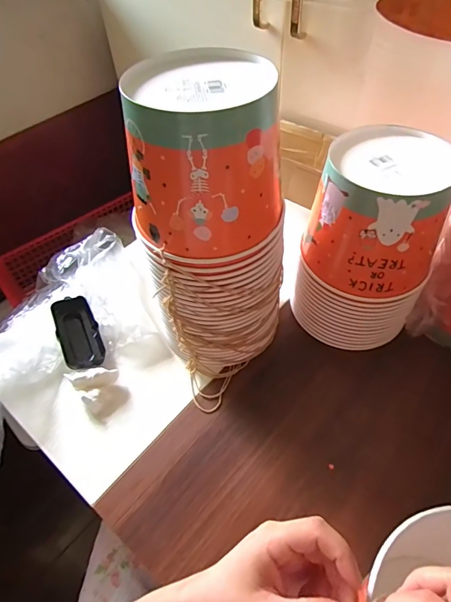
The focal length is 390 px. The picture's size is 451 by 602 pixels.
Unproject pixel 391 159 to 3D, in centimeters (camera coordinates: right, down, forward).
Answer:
(17.7, -15.1, 42.0)

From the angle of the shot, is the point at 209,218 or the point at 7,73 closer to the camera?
the point at 209,218

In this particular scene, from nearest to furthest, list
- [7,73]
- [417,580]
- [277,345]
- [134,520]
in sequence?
[417,580] < [134,520] < [277,345] < [7,73]

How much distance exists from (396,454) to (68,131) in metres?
1.12

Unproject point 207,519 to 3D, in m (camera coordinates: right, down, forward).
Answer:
(-0.019, 0.228, 0.411)

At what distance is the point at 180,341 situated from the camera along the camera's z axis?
471mm

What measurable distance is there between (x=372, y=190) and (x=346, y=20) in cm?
30.1

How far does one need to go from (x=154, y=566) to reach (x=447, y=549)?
29.3 cm

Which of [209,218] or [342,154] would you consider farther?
[342,154]

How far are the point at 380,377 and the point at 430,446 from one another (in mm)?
94

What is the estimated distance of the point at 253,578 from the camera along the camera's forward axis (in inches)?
9.97

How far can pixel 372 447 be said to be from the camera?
0.45 meters

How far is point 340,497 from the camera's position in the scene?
420 mm

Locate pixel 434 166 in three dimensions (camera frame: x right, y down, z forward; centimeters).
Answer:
(21.4, -13.8, 40.4)

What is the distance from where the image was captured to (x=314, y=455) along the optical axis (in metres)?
0.45

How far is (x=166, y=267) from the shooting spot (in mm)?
392

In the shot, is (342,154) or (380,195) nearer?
(380,195)

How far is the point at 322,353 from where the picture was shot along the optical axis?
0.53 m

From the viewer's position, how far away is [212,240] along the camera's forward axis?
0.36 meters

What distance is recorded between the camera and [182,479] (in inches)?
17.29

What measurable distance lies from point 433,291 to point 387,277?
0.10 metres

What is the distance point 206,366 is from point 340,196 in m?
0.27

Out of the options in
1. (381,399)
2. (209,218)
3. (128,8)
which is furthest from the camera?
(128,8)
